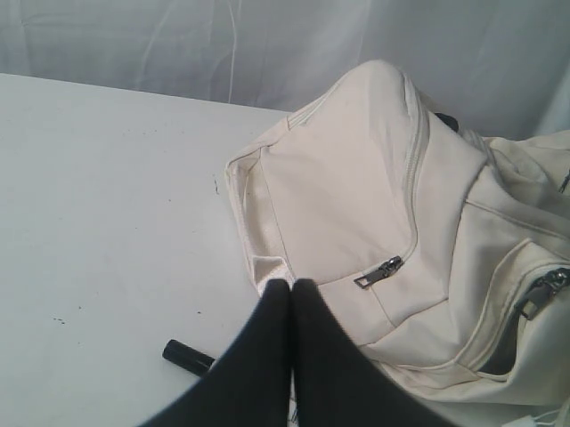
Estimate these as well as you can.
Left or right of the gripper: the cream duffel bag seen at (x=428, y=230)? Answer: Right.
Question for the scene: gripper goes 28 cm ahead in its facing direction — is the cream duffel bag seen at (x=428, y=230) still beyond it? Write 1 for yes and 0 for no. Answer: 0
